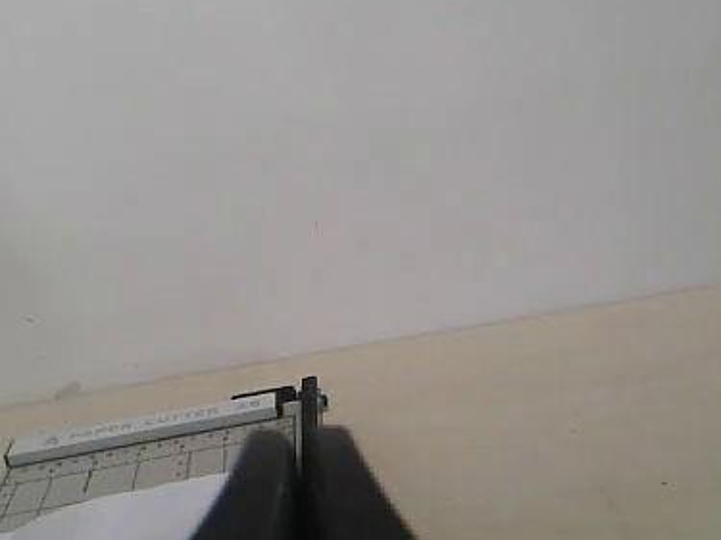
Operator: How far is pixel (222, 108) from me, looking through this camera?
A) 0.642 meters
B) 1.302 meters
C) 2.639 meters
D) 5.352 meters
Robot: A)
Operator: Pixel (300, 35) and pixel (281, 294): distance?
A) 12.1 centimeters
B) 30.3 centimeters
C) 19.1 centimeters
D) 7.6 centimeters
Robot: C)
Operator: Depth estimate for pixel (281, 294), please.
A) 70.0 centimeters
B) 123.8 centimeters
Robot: A)
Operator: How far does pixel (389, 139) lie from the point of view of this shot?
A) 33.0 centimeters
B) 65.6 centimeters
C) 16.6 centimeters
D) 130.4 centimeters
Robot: B)
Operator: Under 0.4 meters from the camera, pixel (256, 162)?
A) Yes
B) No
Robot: B)
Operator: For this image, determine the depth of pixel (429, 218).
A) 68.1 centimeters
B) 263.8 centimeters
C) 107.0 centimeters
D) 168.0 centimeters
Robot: A)
